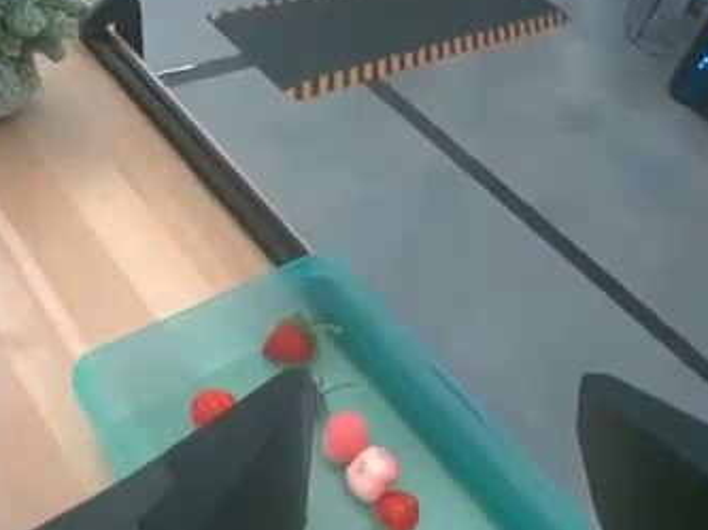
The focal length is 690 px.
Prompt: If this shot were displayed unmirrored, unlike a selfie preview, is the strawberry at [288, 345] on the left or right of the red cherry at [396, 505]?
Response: left

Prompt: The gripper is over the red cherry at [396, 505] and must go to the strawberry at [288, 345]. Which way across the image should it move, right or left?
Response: left

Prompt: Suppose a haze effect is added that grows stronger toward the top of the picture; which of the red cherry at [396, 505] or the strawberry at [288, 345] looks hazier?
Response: the strawberry

